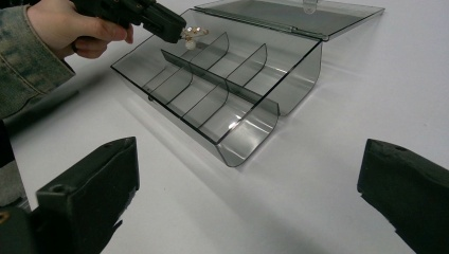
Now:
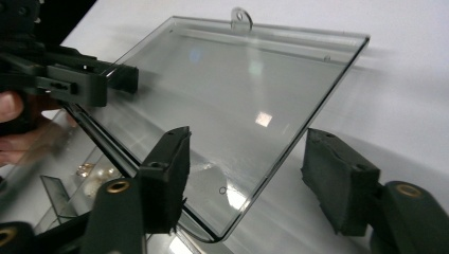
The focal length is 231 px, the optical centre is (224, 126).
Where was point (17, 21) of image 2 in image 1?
out of view
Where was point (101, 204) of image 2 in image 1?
on the gripper
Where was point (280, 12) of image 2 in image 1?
out of view
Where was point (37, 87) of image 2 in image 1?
moved
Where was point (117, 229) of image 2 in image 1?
on the gripper
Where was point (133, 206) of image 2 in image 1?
on the gripper
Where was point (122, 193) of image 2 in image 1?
on the gripper
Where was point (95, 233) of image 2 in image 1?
on the gripper
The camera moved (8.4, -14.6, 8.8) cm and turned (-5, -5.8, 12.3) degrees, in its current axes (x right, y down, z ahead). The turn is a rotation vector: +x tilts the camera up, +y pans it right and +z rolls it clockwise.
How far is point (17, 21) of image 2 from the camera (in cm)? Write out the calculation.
Same point in image 1: out of view, so can't triangulate
Estimated depth ≈ 20.4 cm
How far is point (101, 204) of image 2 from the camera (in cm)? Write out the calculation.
Same point in image 1: it moves with the camera, so can't triangulate
Estimated depth ≈ 5.6 cm
